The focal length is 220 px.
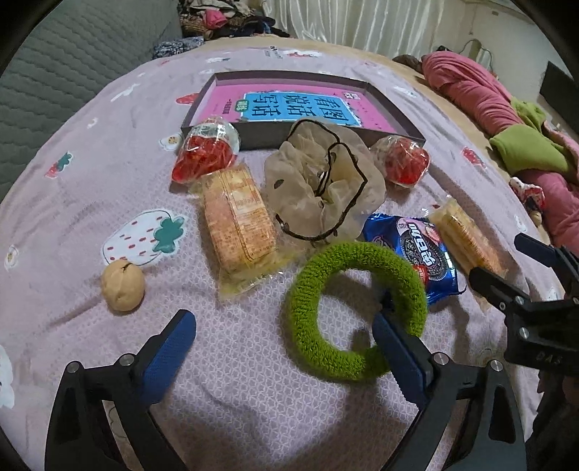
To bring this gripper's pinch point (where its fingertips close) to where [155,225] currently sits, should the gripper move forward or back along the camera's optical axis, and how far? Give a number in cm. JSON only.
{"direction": "forward", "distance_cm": 2.5}

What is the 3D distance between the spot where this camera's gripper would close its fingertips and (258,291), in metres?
0.019

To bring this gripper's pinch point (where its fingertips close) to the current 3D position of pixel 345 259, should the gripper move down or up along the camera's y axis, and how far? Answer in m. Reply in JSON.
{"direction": "up", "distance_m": 0.028}

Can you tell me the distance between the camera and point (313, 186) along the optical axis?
156mm

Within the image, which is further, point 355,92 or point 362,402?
point 355,92

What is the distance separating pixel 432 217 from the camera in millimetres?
164

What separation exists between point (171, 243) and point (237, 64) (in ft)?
1.692

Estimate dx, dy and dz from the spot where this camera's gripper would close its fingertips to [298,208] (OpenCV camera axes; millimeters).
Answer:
(8, -61, 15)

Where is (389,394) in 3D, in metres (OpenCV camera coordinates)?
(0.059, 0.084, 0.098)

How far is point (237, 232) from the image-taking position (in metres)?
0.134

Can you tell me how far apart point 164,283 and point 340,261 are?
11.2cm

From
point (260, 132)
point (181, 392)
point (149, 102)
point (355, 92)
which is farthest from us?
point (355, 92)

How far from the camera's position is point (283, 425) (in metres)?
0.089

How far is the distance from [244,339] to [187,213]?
10.7cm

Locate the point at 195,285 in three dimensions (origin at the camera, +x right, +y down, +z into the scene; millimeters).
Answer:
(-58, 24, 134)

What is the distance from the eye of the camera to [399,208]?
182mm

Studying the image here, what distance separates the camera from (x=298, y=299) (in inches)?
4.59

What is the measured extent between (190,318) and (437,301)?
0.162 m

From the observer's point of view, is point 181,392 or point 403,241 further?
point 403,241

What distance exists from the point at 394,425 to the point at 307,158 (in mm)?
190

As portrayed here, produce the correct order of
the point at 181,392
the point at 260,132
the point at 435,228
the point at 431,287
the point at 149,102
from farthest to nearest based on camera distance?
the point at 149,102 → the point at 260,132 → the point at 435,228 → the point at 431,287 → the point at 181,392

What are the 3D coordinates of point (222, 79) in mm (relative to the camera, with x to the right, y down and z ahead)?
(-120, -317, 318)

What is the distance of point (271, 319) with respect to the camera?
0.411 ft

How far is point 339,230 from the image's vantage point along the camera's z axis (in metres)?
0.129

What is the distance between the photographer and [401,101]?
1.220 ft

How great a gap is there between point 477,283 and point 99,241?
29.9cm

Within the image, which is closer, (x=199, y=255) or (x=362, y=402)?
(x=362, y=402)
